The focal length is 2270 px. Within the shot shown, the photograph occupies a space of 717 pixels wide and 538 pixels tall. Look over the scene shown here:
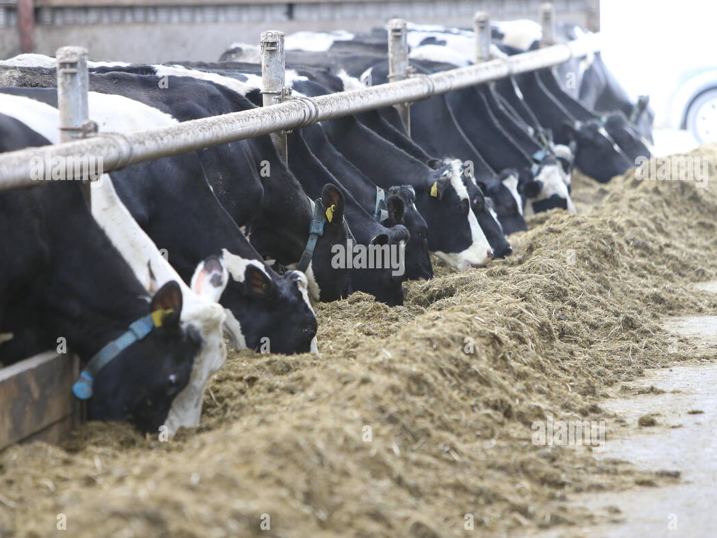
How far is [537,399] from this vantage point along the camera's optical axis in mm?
9266

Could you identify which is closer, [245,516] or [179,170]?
[245,516]

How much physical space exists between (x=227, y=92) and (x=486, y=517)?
6.86m

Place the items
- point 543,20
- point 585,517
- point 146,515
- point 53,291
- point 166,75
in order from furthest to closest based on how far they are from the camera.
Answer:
point 543,20 > point 166,75 > point 53,291 > point 585,517 > point 146,515

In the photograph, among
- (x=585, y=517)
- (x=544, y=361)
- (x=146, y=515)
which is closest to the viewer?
(x=146, y=515)

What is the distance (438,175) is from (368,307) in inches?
132

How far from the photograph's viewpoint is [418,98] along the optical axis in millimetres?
16088

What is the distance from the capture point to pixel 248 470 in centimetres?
620

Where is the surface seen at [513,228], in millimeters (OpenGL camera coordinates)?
(1266, 330, -18499)

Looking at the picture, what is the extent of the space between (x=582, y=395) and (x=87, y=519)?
4.54 meters

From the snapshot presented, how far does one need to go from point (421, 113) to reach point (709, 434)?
11.2 metres

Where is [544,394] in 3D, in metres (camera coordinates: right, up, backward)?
(0.78, -0.53, -9.51)

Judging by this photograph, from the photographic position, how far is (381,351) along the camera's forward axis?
8.79 meters

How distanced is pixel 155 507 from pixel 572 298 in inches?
278

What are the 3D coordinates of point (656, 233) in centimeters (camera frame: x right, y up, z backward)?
(224, 27, -1706)

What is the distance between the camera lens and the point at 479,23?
21.5 meters

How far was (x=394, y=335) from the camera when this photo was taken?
32.0ft

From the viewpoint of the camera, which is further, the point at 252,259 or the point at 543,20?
the point at 543,20

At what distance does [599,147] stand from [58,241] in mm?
15226

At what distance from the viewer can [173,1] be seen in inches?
1175

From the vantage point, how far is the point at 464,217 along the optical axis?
50.6ft

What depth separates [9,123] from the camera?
8.84m

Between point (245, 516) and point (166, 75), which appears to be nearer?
point (245, 516)
